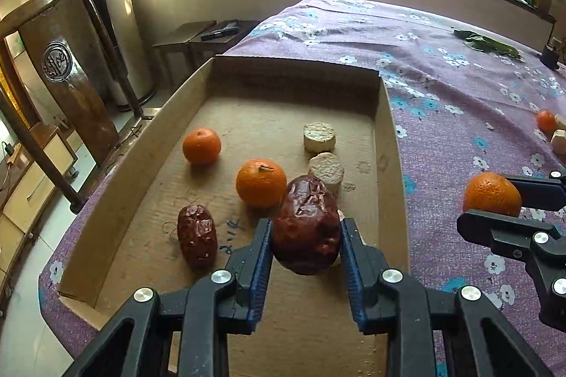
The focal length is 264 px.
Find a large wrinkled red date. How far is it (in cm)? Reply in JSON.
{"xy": [306, 226], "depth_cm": 10.2}
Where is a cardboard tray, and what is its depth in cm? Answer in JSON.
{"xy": [386, 142], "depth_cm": 22.5}
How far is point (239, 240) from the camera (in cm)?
17.2
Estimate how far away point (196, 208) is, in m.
0.161
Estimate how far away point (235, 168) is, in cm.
21.8
